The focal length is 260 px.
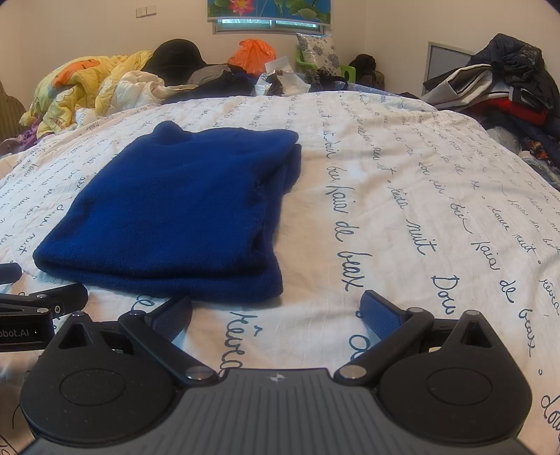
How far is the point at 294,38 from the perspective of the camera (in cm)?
196.1

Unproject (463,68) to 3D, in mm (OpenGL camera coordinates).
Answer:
(1107, 1015, -1031)

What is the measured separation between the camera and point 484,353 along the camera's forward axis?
0.053 m

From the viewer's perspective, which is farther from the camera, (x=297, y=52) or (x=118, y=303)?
(x=297, y=52)

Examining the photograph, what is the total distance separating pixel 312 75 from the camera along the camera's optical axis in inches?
36.06

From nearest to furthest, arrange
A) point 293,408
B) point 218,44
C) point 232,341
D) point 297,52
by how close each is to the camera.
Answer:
point 293,408 < point 232,341 < point 218,44 < point 297,52

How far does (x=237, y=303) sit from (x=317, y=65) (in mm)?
2519

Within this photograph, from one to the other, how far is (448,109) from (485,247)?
1.646 m

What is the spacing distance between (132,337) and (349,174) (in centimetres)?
26.5

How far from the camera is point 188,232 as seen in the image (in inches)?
6.24

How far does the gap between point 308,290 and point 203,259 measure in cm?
6.4

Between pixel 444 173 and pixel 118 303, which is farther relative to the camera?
pixel 444 173

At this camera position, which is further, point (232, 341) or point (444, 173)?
point (444, 173)

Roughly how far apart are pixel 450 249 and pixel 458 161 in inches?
9.70

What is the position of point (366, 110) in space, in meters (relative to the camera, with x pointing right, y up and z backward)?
(0.214, 0.310, -0.565)

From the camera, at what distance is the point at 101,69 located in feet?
2.294

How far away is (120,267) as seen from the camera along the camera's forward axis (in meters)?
0.147

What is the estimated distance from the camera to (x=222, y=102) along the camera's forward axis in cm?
63.4

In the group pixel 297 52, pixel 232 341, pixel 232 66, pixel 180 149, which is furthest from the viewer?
pixel 297 52

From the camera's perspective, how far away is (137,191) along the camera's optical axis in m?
0.195

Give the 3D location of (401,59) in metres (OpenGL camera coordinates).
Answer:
(1.216, 1.775, -1.967)

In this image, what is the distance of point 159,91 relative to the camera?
713mm

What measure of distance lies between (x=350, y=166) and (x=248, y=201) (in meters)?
0.177
